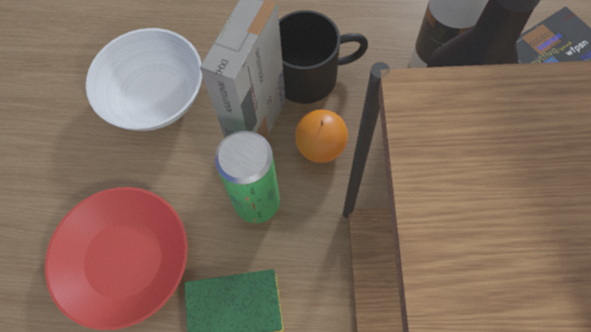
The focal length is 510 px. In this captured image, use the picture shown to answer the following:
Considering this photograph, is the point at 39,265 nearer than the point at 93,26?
Yes

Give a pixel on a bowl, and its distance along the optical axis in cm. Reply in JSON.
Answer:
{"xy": [144, 79], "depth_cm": 65.1}

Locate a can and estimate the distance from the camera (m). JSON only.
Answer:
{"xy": [248, 176], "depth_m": 0.457}

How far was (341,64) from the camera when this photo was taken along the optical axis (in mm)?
634

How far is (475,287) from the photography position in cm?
26.1

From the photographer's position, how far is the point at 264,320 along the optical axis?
0.511 m

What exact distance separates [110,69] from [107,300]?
0.920ft

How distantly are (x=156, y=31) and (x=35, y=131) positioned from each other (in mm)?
198

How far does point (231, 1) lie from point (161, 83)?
15.6 centimetres

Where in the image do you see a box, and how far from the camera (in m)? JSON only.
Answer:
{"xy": [246, 68], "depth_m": 0.459}

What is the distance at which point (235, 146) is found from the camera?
1.536 feet

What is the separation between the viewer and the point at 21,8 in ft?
2.319

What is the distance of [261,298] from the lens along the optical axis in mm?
519

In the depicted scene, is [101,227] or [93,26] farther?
[93,26]

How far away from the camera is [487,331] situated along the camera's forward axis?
0.253 meters

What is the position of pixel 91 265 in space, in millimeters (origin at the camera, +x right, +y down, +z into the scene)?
(-226, 110, 561)

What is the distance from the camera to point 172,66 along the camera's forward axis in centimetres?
65.0

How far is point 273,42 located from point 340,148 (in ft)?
0.470

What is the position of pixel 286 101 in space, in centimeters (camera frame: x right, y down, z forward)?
(-1.2, -8.0, 63.8)

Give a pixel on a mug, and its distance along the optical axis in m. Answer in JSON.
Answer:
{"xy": [312, 48], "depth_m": 0.657}
